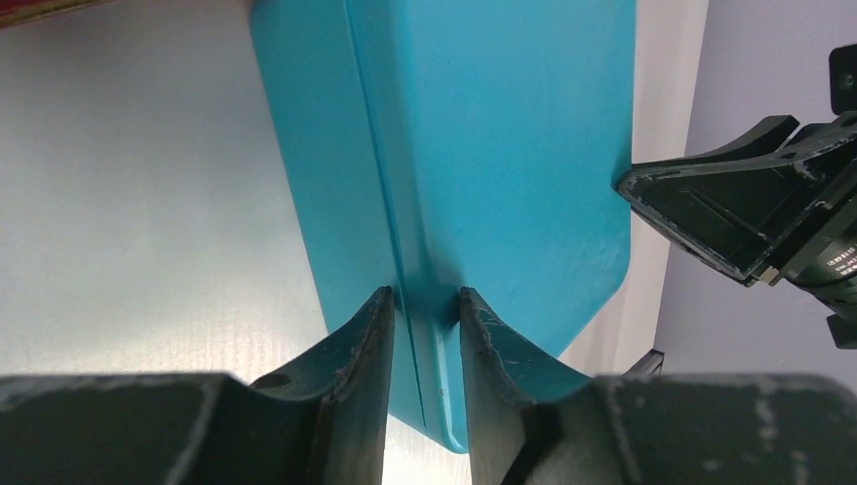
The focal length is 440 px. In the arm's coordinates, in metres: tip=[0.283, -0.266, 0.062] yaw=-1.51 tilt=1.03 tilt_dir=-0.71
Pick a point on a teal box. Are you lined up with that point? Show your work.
Teal box: at (451, 101)
Going straight down, the gripper lands at: (329, 268)
Gap right in the image: about -0.002 m
Gap up in the image: about 0.062 m
Image right, in the arm's axes = (cos(yaw), sin(yaw)) = (cos(-1.51), sin(-1.51)) = (0.061, -0.998)
Image up, in the arm's axes = (-sin(yaw), cos(yaw)) = (0.998, 0.061)
Move = gap right * image right + gap up * image up = -0.002 * (0.061, -0.998) + 0.062 * (0.998, 0.061) = (0.062, 0.006) m
Goal = tip + move = (0.283, -0.266) + (0.062, 0.006) = (0.345, -0.260) m
Length of the move = sqrt(0.062^2 + 0.006^2) = 0.062 m
Lined up (within 0.02 m)? 0.062 >= 0.02, so no
